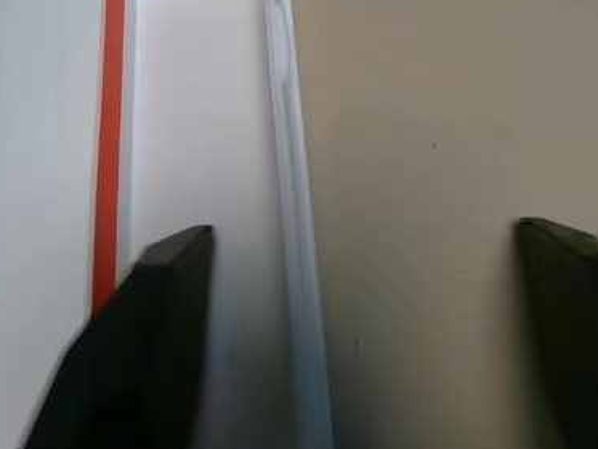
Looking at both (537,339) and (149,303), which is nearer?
(149,303)

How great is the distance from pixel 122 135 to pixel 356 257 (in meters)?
0.057

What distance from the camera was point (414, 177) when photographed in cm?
12.9

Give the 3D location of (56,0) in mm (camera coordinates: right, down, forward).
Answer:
(-60, -55, 156)

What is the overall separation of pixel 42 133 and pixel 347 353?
84 mm

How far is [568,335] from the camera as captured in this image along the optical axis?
9.8 cm

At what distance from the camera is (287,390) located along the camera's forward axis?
11.8 centimetres

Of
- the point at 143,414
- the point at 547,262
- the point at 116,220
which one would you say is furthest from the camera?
the point at 116,220

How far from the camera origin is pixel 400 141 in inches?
5.19

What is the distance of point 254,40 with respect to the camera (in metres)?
0.145

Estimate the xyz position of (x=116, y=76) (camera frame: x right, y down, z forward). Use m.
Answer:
(-0.041, -0.033, 0.142)

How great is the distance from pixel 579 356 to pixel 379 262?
0.042m

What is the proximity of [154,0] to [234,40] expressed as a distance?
25 millimetres

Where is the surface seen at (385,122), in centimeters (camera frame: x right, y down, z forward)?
(1.8, -2.2, 13.4)

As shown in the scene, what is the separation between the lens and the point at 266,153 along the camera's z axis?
0.133 m

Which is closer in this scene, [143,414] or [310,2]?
[143,414]

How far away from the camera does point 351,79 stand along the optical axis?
138mm

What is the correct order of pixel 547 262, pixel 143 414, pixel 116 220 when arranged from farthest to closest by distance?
pixel 116 220, pixel 547 262, pixel 143 414

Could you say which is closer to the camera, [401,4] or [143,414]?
[143,414]

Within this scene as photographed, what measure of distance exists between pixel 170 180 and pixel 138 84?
0.026 metres

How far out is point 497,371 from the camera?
11.4cm

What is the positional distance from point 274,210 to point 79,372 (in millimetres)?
59

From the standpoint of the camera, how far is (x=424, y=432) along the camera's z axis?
0.367ft
